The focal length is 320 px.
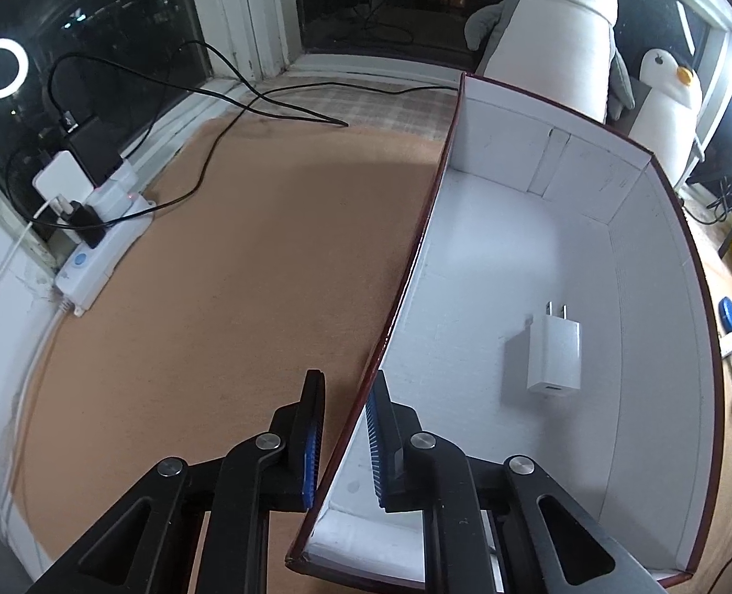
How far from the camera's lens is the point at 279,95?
383 mm

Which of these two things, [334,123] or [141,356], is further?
[334,123]

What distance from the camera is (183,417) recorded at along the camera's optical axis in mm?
175

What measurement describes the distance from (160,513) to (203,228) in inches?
10.01

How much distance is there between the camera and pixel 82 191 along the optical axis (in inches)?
7.73

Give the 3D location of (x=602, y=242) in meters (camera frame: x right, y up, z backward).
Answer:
(0.234, 0.053, -0.251)

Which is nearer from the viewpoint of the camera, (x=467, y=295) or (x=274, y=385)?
(x=274, y=385)

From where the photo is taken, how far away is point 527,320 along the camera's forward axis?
21.1 centimetres

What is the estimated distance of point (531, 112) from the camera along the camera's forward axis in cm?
20.6

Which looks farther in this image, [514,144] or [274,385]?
[514,144]

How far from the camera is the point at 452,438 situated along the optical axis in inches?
6.81

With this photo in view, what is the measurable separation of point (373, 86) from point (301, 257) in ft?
1.044

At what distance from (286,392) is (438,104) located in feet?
1.285

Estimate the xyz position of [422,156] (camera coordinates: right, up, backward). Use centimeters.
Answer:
(5.9, 14.2, -30.0)

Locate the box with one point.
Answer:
(406, 284)

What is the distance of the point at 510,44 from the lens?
0.797 ft

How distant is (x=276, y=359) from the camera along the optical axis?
198 millimetres

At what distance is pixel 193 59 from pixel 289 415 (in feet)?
1.712
